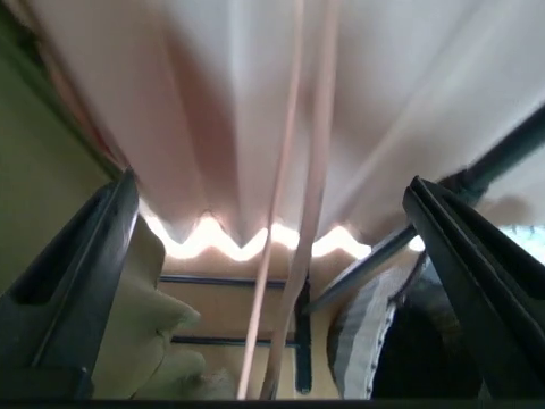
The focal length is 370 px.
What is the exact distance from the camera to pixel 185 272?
3.256 feet

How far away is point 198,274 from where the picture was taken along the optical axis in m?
0.995

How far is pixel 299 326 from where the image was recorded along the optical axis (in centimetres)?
93.8

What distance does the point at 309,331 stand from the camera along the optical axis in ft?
3.056

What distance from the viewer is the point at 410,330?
3.045 ft

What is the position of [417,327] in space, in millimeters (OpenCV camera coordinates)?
(357, 305, 932)

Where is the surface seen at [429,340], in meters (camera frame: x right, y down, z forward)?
(0.383, 0.332, 0.922)

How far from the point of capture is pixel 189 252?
1.011 m

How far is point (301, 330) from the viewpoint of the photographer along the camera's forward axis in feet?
3.059

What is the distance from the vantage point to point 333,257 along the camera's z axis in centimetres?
101.8

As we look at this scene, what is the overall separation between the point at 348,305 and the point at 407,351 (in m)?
0.198

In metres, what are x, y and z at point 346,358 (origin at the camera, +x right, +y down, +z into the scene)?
(0.133, 0.276, 0.669)

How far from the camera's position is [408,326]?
93.2 cm
